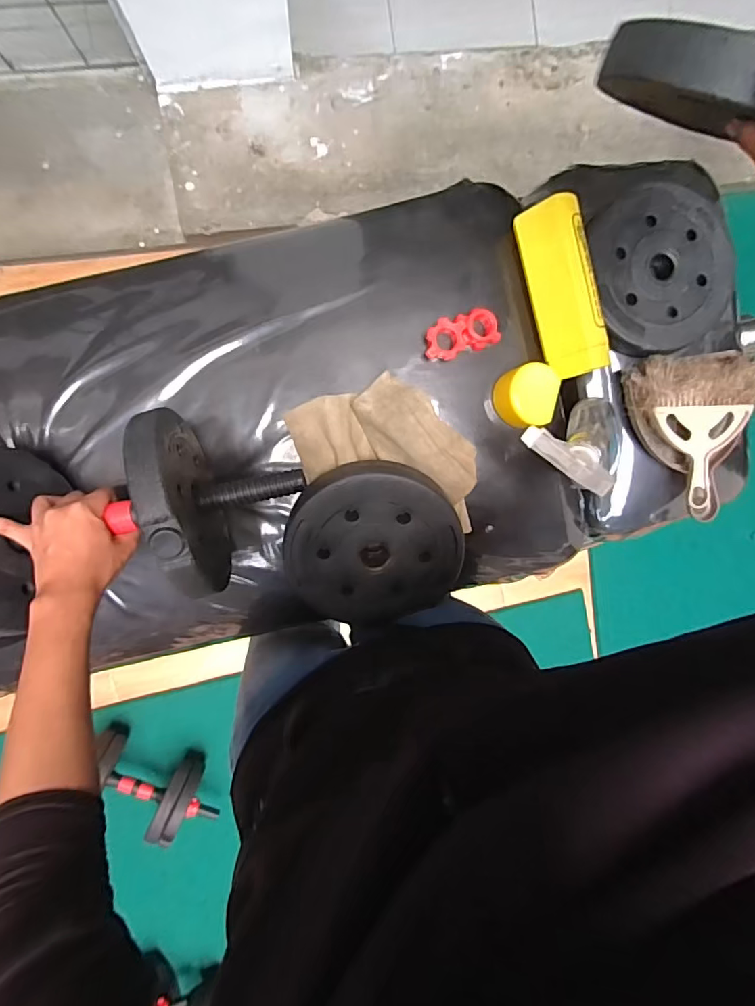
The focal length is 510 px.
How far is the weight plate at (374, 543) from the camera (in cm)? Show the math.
Edge pixels: (282, 543), (464, 543)
Physical size ≈ 19.8 cm
Size in pixels = 464 - 282 = 182 px
Depth = focal length · physical size / size in pixels = 510 · 19.8 / 182 = 55.5 cm
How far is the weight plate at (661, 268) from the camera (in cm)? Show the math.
Edge pixels: (661, 180), (661, 354)
Physical size ≈ 19.9 cm
Size in pixels = 354 - 180 = 174 px
Depth = focal length · physical size / size in pixels = 510 · 19.9 / 174 = 58.3 cm
